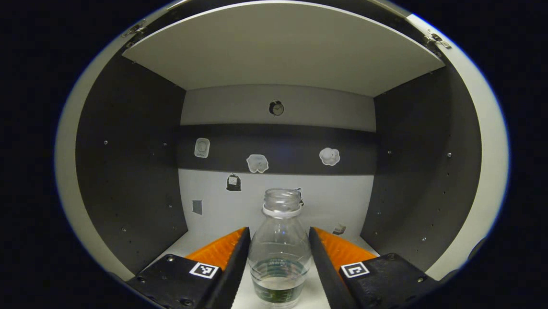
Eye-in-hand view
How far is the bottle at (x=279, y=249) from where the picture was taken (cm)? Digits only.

10.4

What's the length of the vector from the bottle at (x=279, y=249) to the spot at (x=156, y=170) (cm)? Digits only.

28.5

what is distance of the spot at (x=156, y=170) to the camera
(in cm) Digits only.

24.2

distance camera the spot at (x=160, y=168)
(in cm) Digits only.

25.6

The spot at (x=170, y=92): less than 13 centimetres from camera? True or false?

False.

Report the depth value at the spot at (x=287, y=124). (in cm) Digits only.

30.5

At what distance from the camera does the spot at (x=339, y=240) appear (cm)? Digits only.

10.5

